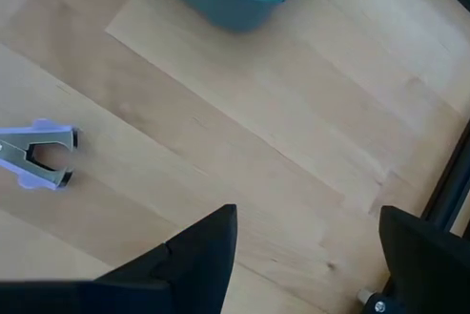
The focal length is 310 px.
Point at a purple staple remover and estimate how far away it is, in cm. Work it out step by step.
Pixel: (11, 142)
Edges: (28, 188), (30, 127)
Span in pixels = √((30 - 28)² + (188 - 127)²) = 61 px
True span ≈ 4.0 cm
Distance = focal length · true span / span in pixels = 310 · 4.0 / 61 = 20.3 cm
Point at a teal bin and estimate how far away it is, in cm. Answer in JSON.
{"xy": [236, 12], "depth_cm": 20.8}
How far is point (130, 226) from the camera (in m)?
0.229
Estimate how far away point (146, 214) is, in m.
0.233
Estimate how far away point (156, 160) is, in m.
0.236
